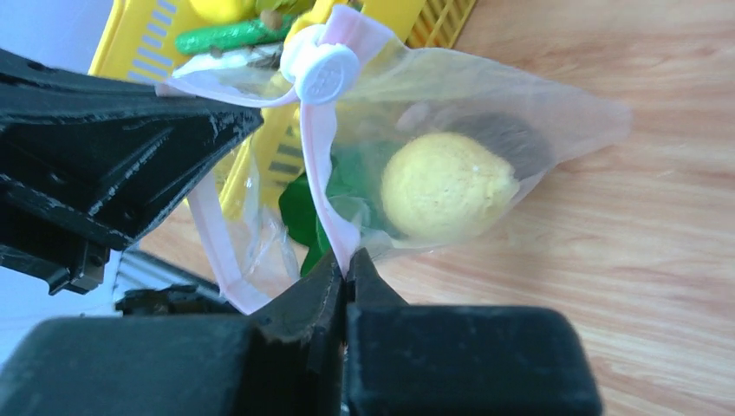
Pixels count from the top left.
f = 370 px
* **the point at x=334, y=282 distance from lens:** 10 cm.
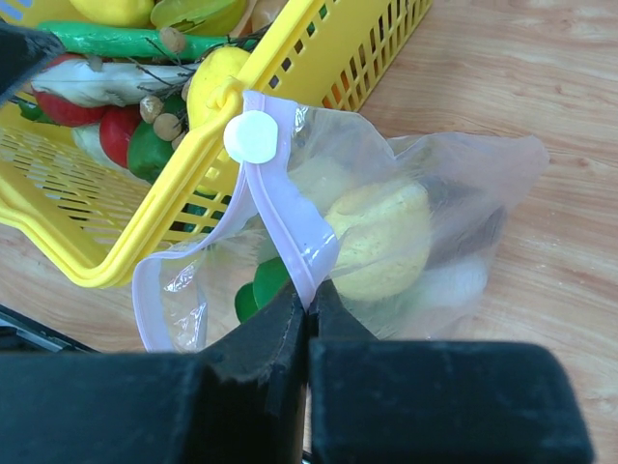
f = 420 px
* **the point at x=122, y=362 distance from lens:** 3 cm.
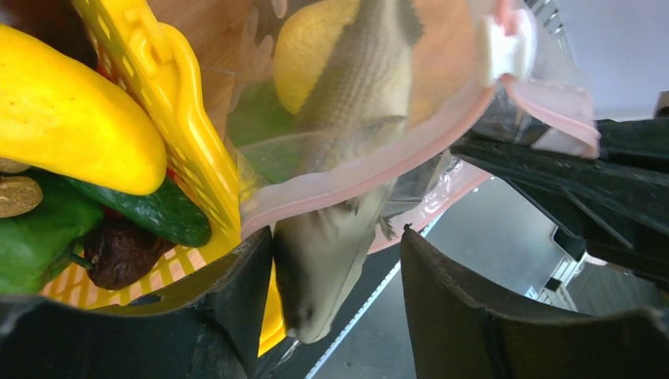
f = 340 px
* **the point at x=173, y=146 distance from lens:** 20 cm.
